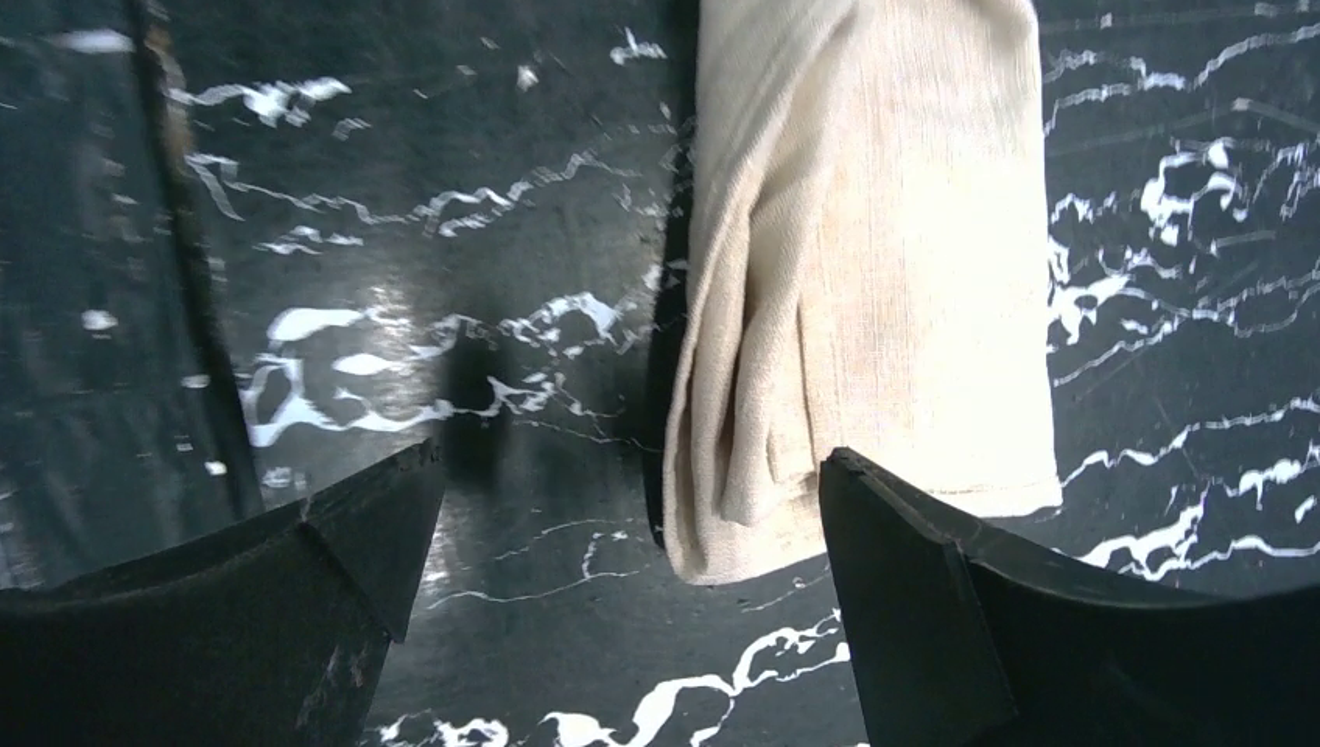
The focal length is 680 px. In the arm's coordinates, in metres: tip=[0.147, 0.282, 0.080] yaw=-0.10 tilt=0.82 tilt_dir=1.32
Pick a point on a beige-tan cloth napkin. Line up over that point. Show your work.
Beige-tan cloth napkin: at (864, 346)
Spot straight below the gripper: (599, 422)
Error right in the image ≈ 0.084 m
Error up in the image ≈ 0.024 m
Image right, in the arm's axes = (cos(yaw), sin(yaw)) = (cos(-0.10), sin(-0.10)) = (0.995, -0.100)
Image up, in the arm's axes = (-sin(yaw), cos(yaw)) = (0.100, 0.995)
Move = error right × image right + error up × image up = 0.084 × (0.995, -0.100) + 0.024 × (0.100, 0.995) = (0.086, 0.015) m
New position = tip + move = (0.147, 0.282) + (0.086, 0.015) = (0.233, 0.297) m
Length of the move = √(0.086² + 0.015²) = 0.087 m
Lined up before moving (within 0.02 m)? 0.087 ≥ 0.02, so no
